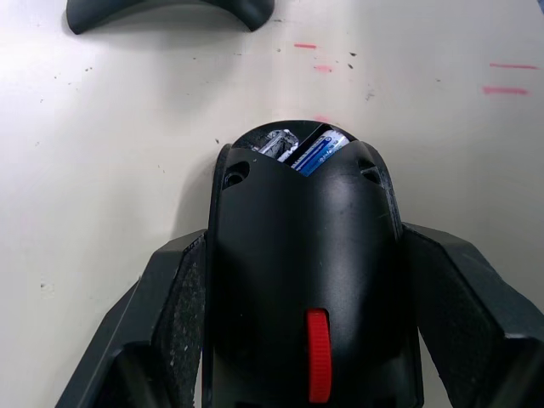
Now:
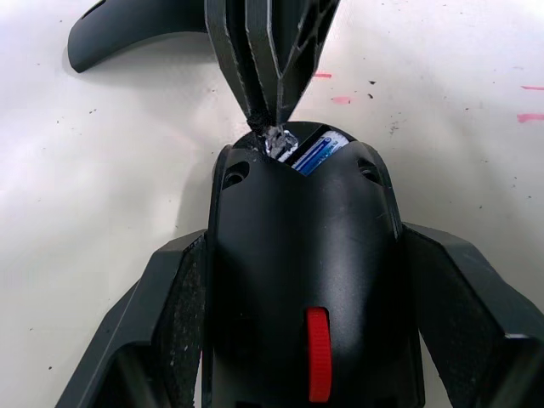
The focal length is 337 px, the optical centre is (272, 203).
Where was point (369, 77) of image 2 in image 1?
[350, 49]
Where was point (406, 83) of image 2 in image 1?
[385, 56]
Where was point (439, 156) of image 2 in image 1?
[409, 121]
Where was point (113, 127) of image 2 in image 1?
[108, 85]
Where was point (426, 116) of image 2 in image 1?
[400, 85]
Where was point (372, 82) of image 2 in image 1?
[353, 54]
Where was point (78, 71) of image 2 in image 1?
[76, 33]
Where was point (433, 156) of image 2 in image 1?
[403, 121]
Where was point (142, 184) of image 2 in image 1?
[134, 135]
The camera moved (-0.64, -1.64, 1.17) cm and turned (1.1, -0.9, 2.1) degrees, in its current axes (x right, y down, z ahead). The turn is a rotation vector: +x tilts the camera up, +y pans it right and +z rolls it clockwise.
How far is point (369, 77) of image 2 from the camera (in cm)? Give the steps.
In image 1: (350, 49)
Lens distortion: small
Without the rotation = (350, 49) rotated by (-1.1, 0.9, -2.1) degrees = (349, 53)
Shift in y = 53 − 77 = -24 px
Pixels from centre = 53 − 203 = -150 px
Depth = (focal length × move down − pixels from centre × move ahead) ÷ shift = (337 × (-1.64) − (-150) × 1.17) ÷ (-24) = (-552.68 − (-175.5)) ÷ (-24) = -377.18 ÷ (-24) = 15.7 cm
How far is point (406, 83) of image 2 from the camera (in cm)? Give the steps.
In image 1: (385, 56)
Lens distortion: small
Without the rotation = (385, 56) rotated by (-1.1, 0.9, -2.1) degrees = (385, 59)
Shift in y = 59 − 83 = -24 px
Pixels from centre = 59 − 203 = -144 px
Depth = (focal length × move down − pixels from centre × move ahead) ÷ shift = (337 × (-1.64) − (-144) × 1.17) ÷ (-24) = (-552.68 − (-168.48)) ÷ (-24) = -384.2 ÷ (-24) = 16.0 cm
